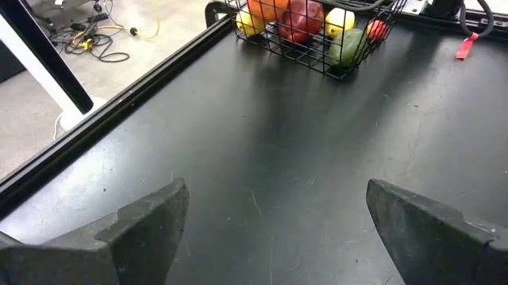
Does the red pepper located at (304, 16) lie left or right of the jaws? Right.
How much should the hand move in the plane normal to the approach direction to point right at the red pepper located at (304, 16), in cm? Right: 6.6 cm, up: 11.0 cm.
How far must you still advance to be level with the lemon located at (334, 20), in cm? 40.3 cm.
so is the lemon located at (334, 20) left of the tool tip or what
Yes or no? No.
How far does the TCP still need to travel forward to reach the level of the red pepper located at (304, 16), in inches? 14.2 in.
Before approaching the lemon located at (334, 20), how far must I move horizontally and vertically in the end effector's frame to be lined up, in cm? Right: 12.6 cm, up: 10.9 cm.
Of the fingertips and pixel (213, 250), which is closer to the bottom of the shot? Pixel (213, 250).
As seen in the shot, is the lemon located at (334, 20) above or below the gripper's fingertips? Above.
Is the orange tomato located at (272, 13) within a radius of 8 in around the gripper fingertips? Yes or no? No.
